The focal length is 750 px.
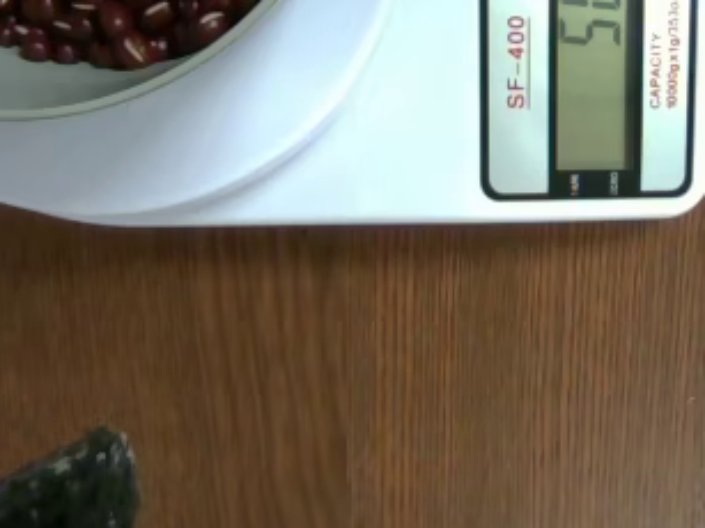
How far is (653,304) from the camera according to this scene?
20.5 centimetres

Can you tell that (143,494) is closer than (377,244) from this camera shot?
No

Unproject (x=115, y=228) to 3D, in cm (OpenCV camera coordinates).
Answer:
(-6.4, -1.0, 22.3)

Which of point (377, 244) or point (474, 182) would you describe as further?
point (377, 244)

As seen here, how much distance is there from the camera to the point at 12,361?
0.235 metres

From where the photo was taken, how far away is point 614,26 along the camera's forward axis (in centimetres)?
17.6

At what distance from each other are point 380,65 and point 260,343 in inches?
3.49

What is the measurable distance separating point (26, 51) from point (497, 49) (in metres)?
0.102

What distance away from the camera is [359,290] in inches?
8.52

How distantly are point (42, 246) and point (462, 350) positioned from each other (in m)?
0.121

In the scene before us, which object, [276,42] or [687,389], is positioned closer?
[276,42]

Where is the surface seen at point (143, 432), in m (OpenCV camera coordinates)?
(-0.059, 0.048, 0.233)

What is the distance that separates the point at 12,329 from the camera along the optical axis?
233 mm

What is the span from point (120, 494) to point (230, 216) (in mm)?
101

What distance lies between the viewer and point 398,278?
0.214 metres

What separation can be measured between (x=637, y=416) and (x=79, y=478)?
167 millimetres

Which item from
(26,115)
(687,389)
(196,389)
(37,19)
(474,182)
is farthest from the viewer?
(196,389)

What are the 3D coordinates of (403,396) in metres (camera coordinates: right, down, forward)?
(0.015, 0.038, 0.220)

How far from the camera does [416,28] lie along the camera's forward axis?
0.178 meters

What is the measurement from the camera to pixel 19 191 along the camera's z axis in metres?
0.191

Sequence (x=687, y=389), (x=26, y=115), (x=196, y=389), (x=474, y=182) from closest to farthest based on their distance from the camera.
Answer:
(x=26, y=115) < (x=474, y=182) < (x=687, y=389) < (x=196, y=389)

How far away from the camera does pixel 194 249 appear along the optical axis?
0.725 feet
